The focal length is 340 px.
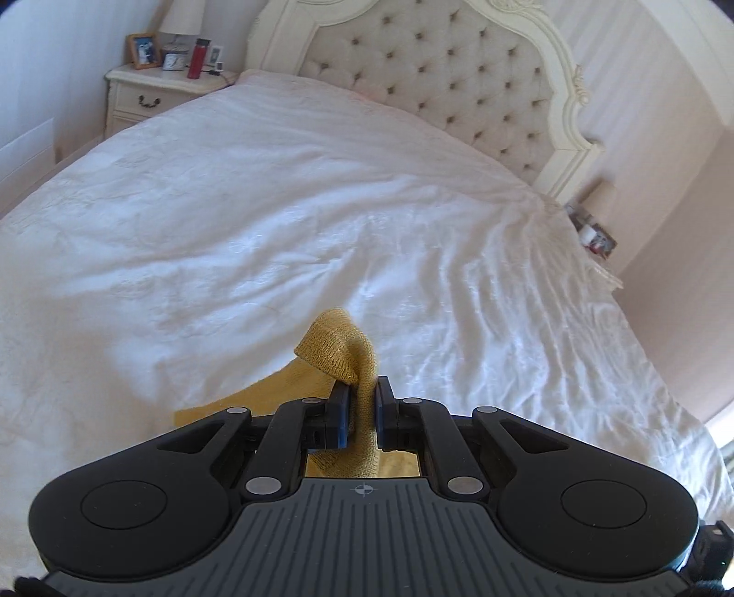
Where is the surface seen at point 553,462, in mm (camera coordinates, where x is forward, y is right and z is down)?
(62, 43, 35)

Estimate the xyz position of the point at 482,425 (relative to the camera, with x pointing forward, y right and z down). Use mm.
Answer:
(84, 32, 33)

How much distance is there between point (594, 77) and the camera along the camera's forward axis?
1139 millimetres

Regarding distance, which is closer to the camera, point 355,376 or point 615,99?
point 355,376

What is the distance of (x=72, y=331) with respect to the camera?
25.8 cm

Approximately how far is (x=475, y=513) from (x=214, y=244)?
0.458 meters

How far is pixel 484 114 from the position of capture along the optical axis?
1.297 metres

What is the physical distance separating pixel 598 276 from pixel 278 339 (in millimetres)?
1247

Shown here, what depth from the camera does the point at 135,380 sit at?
0.907 feet

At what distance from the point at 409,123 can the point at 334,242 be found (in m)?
0.843

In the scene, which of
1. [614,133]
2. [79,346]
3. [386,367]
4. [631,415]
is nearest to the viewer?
[79,346]

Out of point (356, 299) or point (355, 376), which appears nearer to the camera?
point (355, 376)

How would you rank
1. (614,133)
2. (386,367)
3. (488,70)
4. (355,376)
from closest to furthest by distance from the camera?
(355,376), (386,367), (488,70), (614,133)

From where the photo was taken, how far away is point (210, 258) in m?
0.413

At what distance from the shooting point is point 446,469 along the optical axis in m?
0.065

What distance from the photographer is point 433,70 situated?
1.171 meters

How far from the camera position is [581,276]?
980 millimetres

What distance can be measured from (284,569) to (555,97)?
178.2 cm

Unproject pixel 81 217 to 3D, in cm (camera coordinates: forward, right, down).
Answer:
(33.3, -38.4, -11.9)

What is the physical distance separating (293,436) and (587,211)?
6.825 feet

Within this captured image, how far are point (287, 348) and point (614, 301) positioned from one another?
1196mm

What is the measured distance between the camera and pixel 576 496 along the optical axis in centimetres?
5.0

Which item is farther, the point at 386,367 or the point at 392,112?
the point at 392,112
